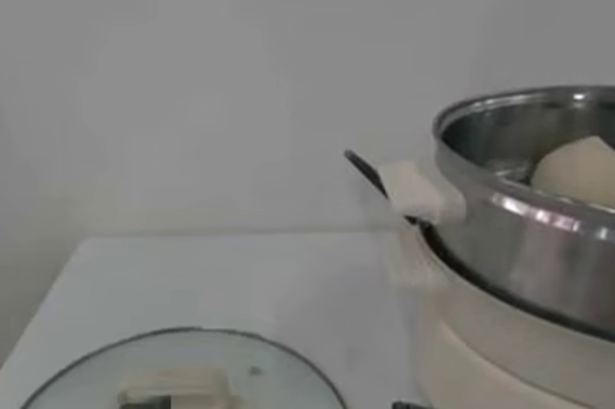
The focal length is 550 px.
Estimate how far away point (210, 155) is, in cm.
69.2
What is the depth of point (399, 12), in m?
0.603
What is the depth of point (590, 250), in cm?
30.3
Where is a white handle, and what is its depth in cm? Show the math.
Location: (424, 196)
Endpoints: (390, 197), (452, 187)
Apparent size = √((452 - 390)² + (197 - 187)²) = 63 px
Real size ≈ 4.2 cm
Distance from the camera = focal length × real size / apparent size = 550 × 4.2 / 63 = 36.7 cm
